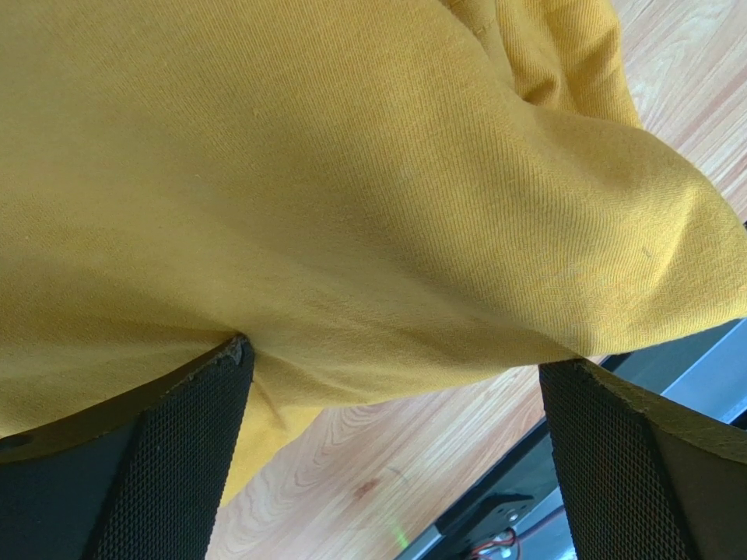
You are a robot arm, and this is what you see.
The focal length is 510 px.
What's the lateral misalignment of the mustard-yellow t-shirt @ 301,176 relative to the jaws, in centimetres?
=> left by 1.6 cm
